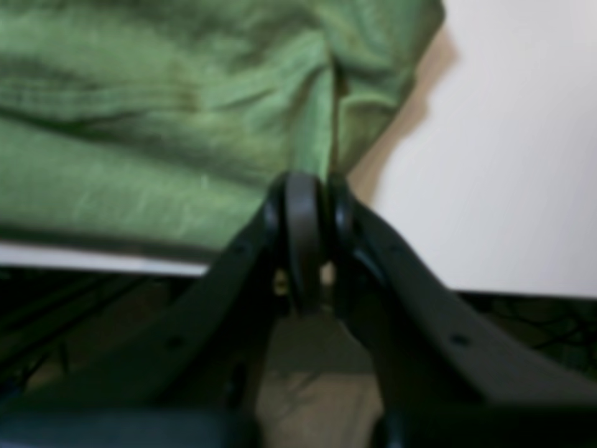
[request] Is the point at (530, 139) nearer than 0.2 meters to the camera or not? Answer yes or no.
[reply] yes
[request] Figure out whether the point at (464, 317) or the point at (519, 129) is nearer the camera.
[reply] the point at (464, 317)
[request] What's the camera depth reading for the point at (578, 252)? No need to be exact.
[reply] 0.13 meters
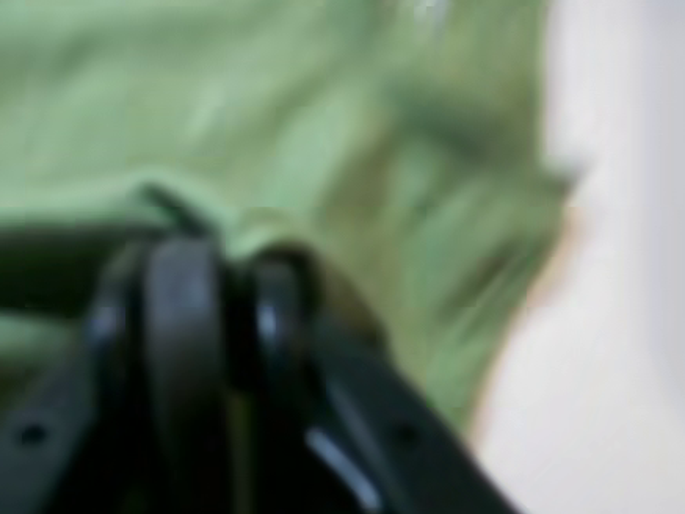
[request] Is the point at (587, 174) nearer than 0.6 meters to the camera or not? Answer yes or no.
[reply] yes
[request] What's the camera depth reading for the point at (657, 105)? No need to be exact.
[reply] 0.32 meters
